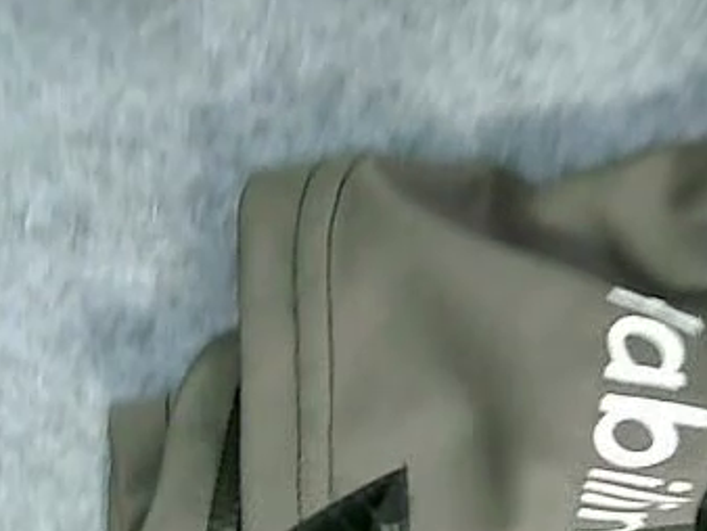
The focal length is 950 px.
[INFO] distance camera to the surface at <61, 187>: 7.7 inches
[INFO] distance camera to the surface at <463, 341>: 7.2 inches
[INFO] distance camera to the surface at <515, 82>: 7.1 inches
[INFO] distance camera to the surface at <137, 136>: 7.5 inches
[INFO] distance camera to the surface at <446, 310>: 7.2 inches
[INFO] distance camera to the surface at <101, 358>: 8.1 inches
